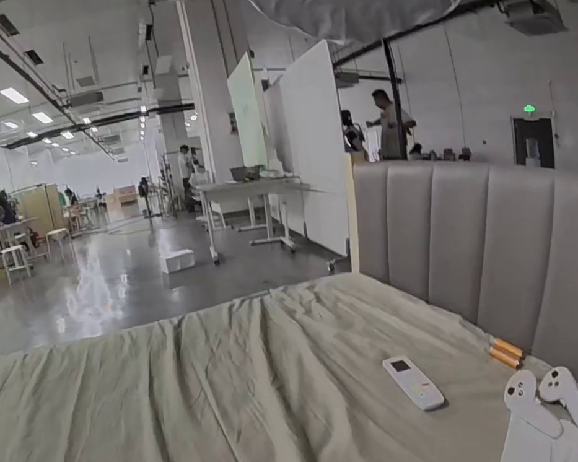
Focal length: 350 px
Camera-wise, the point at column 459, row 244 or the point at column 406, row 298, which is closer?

The point at column 459, row 244 is nearer.

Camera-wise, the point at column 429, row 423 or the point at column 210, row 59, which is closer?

The point at column 429, row 423 is nearer.

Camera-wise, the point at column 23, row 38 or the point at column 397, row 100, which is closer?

The point at column 397, row 100 is nearer.

